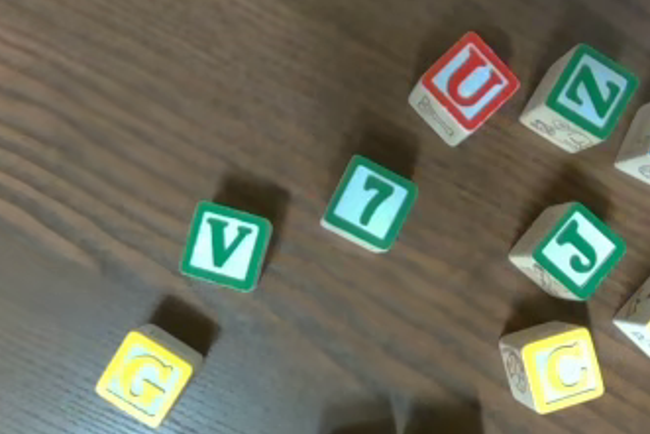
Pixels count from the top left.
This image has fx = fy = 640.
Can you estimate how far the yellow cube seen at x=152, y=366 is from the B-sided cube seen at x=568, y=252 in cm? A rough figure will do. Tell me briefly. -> Around 18 cm.
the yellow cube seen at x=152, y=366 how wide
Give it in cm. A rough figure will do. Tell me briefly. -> I'd put it at 3 cm.
